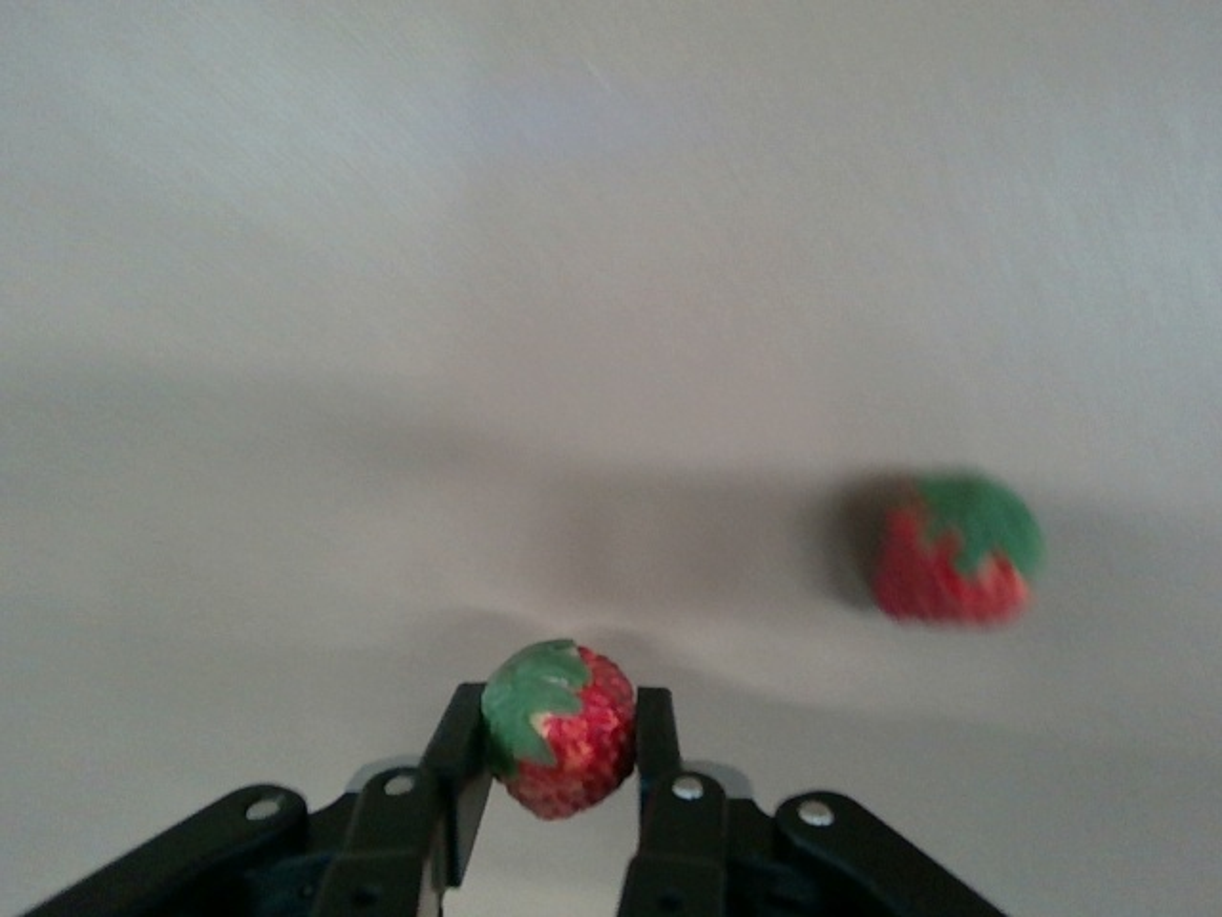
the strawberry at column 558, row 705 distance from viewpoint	13.6 cm.
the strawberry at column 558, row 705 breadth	2.7 cm.
